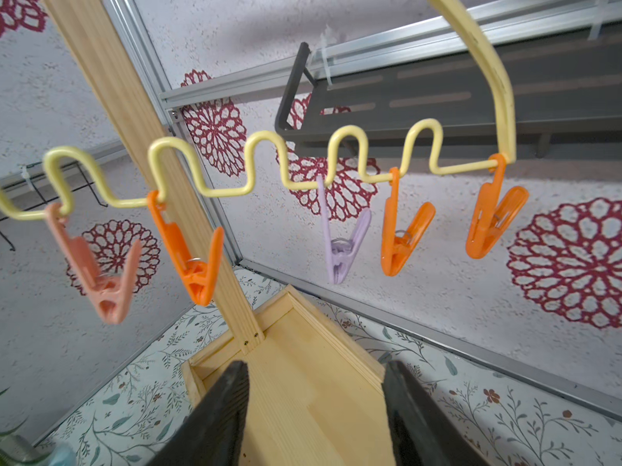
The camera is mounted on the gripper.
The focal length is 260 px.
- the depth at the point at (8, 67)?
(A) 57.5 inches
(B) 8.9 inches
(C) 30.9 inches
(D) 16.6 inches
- (D) 16.6 inches
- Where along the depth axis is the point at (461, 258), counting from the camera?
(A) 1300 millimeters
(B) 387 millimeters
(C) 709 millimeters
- (B) 387 millimeters
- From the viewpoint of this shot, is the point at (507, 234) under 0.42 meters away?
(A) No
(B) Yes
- (B) Yes
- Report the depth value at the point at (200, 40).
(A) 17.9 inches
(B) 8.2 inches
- (A) 17.9 inches
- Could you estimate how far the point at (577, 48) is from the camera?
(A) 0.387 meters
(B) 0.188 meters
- (B) 0.188 meters
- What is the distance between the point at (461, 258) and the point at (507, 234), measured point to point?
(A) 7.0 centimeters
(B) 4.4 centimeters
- (A) 7.0 centimeters
